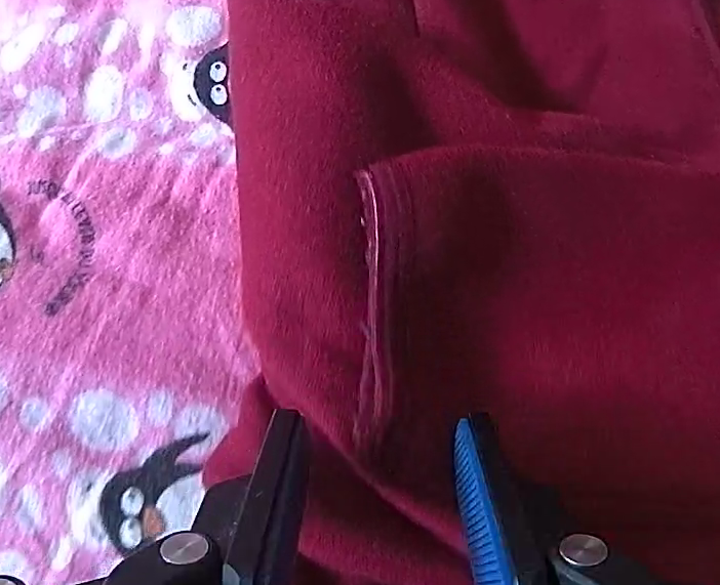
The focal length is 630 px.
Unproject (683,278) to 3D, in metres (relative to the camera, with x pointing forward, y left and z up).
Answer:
(0.148, -0.083, 0.004)

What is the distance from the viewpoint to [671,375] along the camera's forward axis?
5.45 inches

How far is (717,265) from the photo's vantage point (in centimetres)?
14.9

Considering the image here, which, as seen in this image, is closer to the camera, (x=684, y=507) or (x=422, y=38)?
(x=684, y=507)

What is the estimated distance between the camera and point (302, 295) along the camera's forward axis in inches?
5.66

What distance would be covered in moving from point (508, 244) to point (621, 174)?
0.129 ft

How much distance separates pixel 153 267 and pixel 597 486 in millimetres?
133

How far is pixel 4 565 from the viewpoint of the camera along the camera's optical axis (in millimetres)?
135

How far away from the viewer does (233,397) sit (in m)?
0.16

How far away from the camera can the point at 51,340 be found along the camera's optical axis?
0.533 feet

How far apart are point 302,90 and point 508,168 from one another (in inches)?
2.15

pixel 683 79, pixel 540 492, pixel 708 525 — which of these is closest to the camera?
pixel 540 492

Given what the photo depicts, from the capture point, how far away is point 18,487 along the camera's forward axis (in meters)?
0.14

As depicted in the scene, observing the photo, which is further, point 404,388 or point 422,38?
point 422,38

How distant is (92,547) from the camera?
5.57 inches

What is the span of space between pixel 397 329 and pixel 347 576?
0.192ft

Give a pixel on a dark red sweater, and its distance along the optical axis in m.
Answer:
(693, 311), 0.145 m

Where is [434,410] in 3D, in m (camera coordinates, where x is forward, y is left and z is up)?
(0.136, -0.016, -0.026)
